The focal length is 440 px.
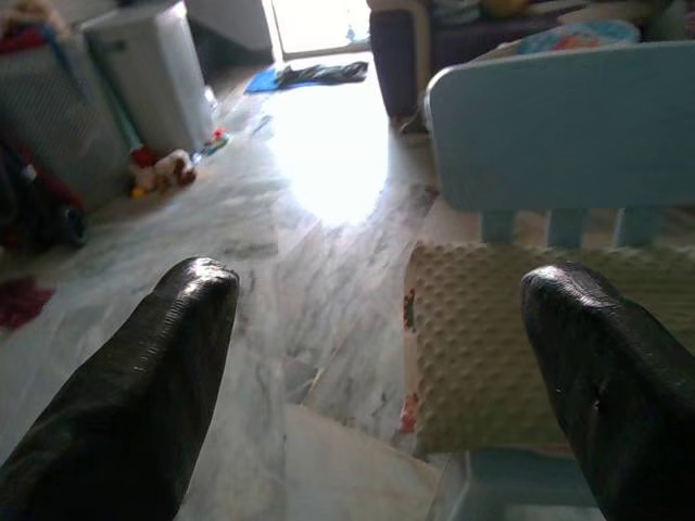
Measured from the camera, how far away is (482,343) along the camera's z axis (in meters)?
0.493

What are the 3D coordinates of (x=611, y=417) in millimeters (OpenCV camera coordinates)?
(40, 25, 69)

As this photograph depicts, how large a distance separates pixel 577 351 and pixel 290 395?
954 mm

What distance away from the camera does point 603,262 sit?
565mm

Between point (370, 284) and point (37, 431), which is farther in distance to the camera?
point (370, 284)

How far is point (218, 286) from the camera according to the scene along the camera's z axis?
9.0cm

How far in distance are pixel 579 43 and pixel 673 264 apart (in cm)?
122.7

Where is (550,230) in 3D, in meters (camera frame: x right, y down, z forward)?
(0.268, -0.040, 0.611)

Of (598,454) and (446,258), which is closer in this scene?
(598,454)

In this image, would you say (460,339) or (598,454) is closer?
(598,454)

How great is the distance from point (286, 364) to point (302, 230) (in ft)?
1.678

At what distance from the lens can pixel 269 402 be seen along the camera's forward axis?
0.968 m

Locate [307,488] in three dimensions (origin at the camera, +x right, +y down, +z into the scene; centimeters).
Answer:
(-8.8, 42.8, 82.6)

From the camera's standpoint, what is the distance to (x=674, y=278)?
534mm

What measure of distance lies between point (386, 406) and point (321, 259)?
50.6 cm

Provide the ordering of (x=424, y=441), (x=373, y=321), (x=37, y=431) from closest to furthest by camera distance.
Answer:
(x=37, y=431) < (x=424, y=441) < (x=373, y=321)

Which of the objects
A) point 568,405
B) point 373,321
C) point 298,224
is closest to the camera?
point 568,405

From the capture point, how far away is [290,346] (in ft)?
3.520

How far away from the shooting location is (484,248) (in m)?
0.601

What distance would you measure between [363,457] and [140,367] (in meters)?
0.877

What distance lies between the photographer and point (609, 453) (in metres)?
0.070

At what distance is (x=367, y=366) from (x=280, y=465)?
27.4 centimetres

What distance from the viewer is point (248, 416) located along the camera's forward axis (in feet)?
3.109
